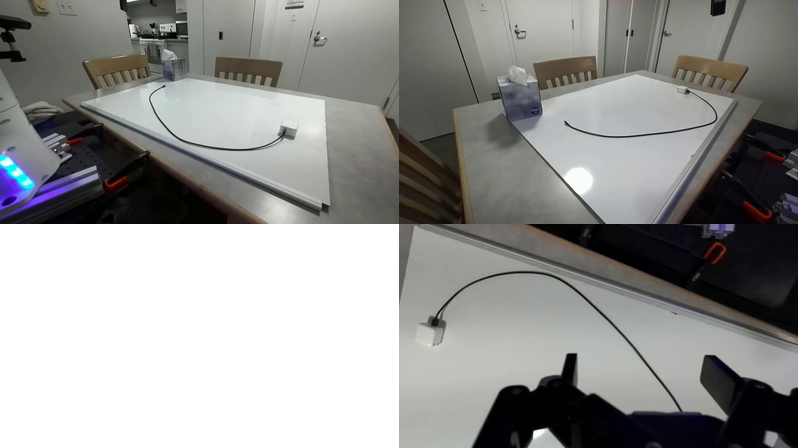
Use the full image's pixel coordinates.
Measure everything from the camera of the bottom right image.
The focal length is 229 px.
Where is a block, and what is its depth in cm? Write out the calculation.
Position in the image: (428, 334)
Opposite edges: (426, 345), (431, 325)
Span in the image = sqrt((431 - 426)**2 + (345 - 325)**2) = 21 px
Physical span ~ 4.8 cm
Distance = focal length * physical span / span in the image = 229 * 4.8 / 21 = 52.3 cm
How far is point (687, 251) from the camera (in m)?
0.48
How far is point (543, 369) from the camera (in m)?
0.52
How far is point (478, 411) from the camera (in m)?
0.55
